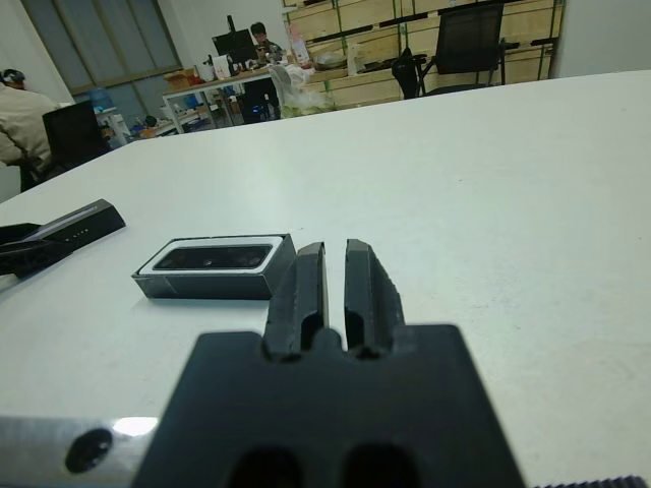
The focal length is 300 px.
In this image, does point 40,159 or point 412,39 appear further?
point 412,39

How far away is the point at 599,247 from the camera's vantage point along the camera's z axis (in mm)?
177

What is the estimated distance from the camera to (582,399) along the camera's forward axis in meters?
0.114

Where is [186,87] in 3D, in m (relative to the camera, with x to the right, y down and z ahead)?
(-1.554, -1.800, 3.126)

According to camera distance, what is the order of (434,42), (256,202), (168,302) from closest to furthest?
(168,302)
(256,202)
(434,42)

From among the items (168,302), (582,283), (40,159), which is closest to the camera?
(582,283)

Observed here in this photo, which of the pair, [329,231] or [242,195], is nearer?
[329,231]

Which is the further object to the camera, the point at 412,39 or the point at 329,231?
the point at 412,39

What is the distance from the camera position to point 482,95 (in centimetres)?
51.5

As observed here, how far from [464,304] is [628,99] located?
1.450ft

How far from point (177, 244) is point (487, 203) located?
0.246 metres

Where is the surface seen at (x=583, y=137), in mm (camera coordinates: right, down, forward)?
(253, -126, 305)

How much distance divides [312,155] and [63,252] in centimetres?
31.3

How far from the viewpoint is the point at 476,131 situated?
37.7 cm

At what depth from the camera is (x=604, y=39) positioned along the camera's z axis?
1.774 metres

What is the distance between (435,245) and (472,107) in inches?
14.72

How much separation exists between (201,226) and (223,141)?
1.259 ft

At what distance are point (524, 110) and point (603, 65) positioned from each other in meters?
2.298

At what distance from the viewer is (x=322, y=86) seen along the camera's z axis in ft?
8.345

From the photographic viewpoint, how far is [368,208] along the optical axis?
270 mm

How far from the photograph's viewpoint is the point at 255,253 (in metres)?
0.202

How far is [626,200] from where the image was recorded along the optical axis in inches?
8.20

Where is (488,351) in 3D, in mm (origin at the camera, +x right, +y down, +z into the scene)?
(70, 41, 138)
